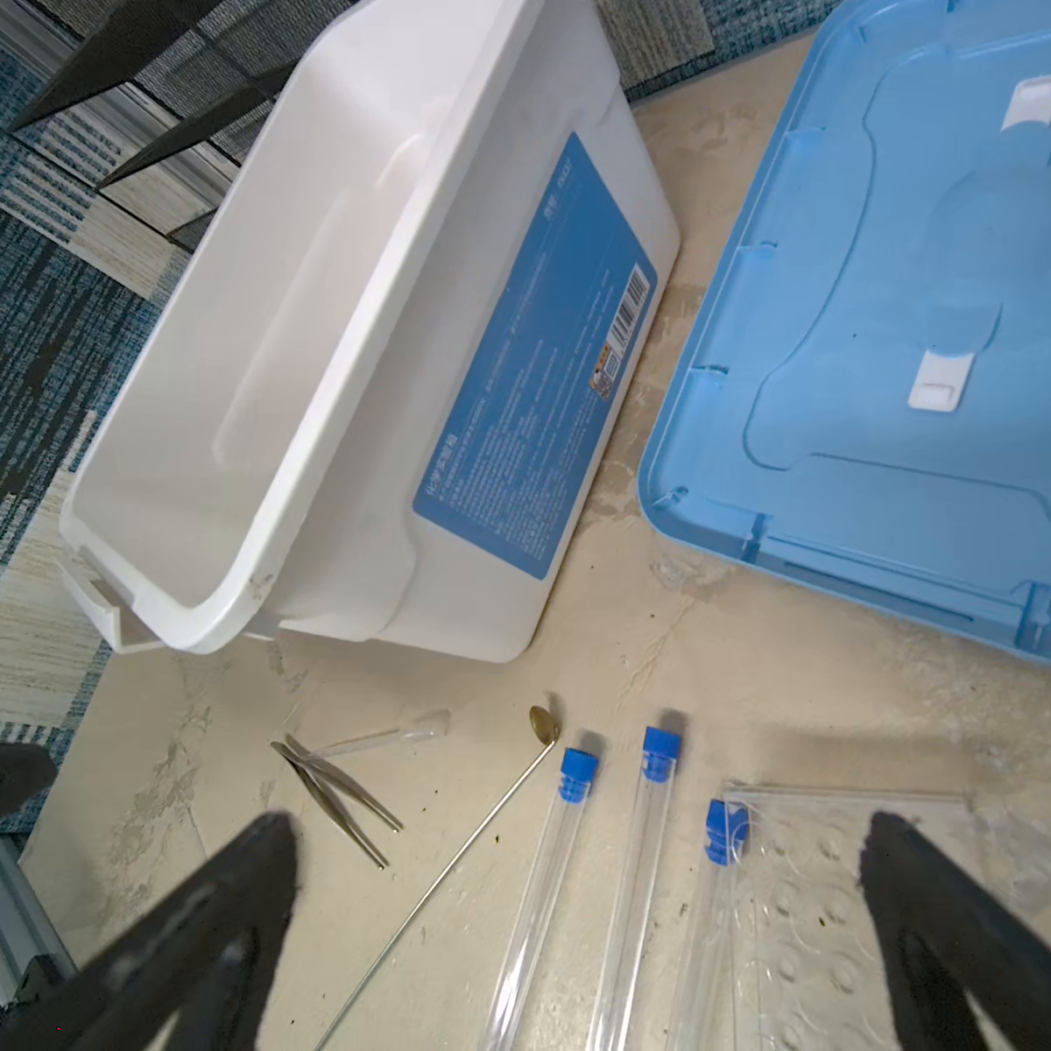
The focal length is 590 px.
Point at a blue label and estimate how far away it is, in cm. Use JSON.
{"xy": [539, 364], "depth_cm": 28.5}
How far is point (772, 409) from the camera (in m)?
0.29
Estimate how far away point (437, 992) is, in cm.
28.9
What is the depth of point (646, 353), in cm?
36.2
